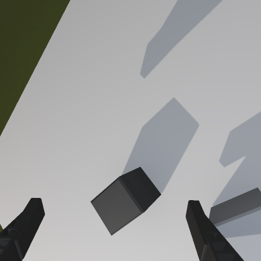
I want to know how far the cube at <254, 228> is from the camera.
11.8 centimeters
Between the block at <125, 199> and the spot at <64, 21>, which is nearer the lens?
the block at <125, 199>
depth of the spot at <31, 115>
26.0 centimeters
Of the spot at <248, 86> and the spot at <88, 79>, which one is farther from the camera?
the spot at <88, 79>
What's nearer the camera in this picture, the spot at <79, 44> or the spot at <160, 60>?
the spot at <160, 60>
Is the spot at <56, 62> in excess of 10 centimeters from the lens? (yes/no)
yes
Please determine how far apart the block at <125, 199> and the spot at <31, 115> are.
18.8 centimeters
